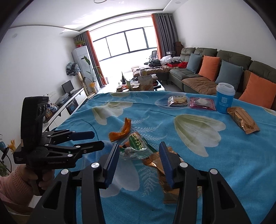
**I'm trying to tell which is farther from the camera, the green wrapper @ (138,144) or the spot at (98,126).
a: the green wrapper @ (138,144) b: the spot at (98,126)**
b: the spot at (98,126)

**Would you say the spot at (151,112) sits under 58 cm away from the camera?
a: Yes b: No**
a: Yes

**ok so the spot at (133,42) and the spot at (113,116), which one is further away from the camera in this shot
a: the spot at (113,116) b: the spot at (133,42)**
b: the spot at (133,42)

**For this photo, is the spot at (160,58) or the spot at (49,103) closer to the camera?
a: the spot at (49,103) b: the spot at (160,58)**
a: the spot at (49,103)

**How far away does the spot at (104,133) sit from the point where this was shot?
a: 13.1 cm b: 26.6 cm c: 54.0 cm**
b: 26.6 cm

**Estimate the true distance between the green wrapper @ (138,144) and the spot at (151,112).
a: 7.9 cm b: 2.5 cm c: 4.4 cm d: 14.1 cm**
d: 14.1 cm

